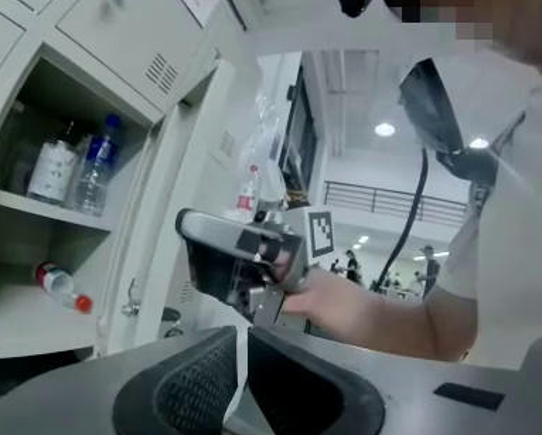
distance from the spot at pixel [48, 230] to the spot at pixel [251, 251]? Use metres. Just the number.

0.623

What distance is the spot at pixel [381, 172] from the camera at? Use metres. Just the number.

5.705

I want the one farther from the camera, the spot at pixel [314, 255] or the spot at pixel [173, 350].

spot at pixel [314, 255]

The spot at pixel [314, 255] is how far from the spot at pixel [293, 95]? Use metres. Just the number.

2.687

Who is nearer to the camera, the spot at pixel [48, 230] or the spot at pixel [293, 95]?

spot at pixel [48, 230]

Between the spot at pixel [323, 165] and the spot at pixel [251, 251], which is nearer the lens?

spot at pixel [251, 251]

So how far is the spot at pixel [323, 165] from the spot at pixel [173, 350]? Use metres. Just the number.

5.949

